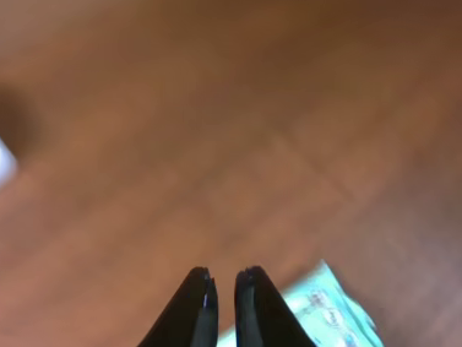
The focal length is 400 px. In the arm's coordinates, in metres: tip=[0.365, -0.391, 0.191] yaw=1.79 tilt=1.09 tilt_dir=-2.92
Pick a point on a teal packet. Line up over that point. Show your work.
Teal packet: at (336, 323)
Spot straight below the gripper: below the picture
Error right in the picture ≈ 0.069 m
Error up in the picture ≈ 0.032 m
Picture right, in the arm's axes = (cos(yaw), sin(yaw)) = (cos(1.79), sin(1.79)) = (-0.217, 0.976)
Picture up, in the arm's axes = (-sin(yaw), cos(yaw)) = (-0.976, -0.217)
Move = error right · picture right + error up · picture up = 0.069 · (-0.217, 0.976) + 0.032 · (-0.976, -0.217) = (-0.046, 0.060) m
Target = tip + move = (0.365, -0.391) + (-0.046, 0.060) = (0.319, -0.331) m
Distance to move = √((-0.046)² + 0.060²) = 0.076 m
Lined up before moving (within 0.02 m)? 0.076 ≥ 0.02, so no
